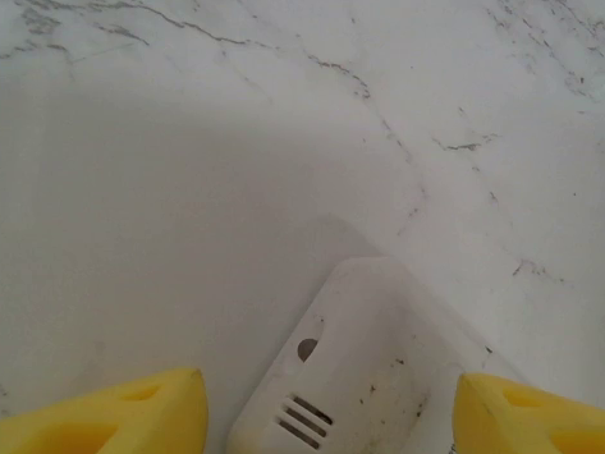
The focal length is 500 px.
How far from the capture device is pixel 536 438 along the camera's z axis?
6.5cm

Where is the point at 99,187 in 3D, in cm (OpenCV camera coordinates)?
(-3.7, -0.7, 9.3)

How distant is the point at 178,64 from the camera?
0.337 feet

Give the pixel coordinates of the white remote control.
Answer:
[361, 416]

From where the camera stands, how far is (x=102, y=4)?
9.7 cm

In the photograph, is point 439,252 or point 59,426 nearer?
point 59,426

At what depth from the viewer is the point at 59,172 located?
0.295ft

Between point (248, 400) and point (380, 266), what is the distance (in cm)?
3.8

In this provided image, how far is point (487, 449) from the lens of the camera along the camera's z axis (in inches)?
2.90

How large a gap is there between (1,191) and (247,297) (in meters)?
0.05

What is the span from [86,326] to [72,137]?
0.03m

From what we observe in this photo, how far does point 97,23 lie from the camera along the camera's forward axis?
96 mm

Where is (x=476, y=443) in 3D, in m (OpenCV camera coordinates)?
(0.028, 0.035, 0.079)

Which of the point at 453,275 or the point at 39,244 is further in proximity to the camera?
the point at 453,275

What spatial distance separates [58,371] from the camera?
0.09 m

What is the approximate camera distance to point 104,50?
9.6 centimetres

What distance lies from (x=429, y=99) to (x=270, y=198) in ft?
0.18

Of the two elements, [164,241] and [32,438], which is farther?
[164,241]
